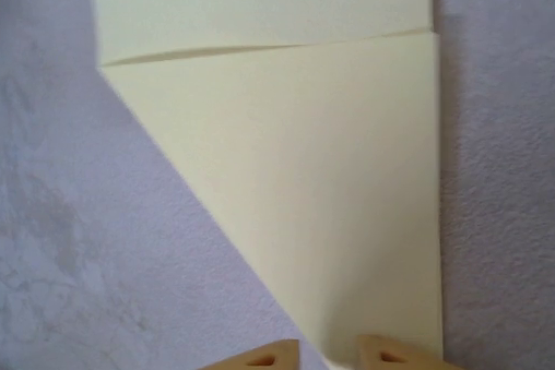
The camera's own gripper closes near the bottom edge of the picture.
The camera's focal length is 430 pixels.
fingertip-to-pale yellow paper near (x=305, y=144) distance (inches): 2
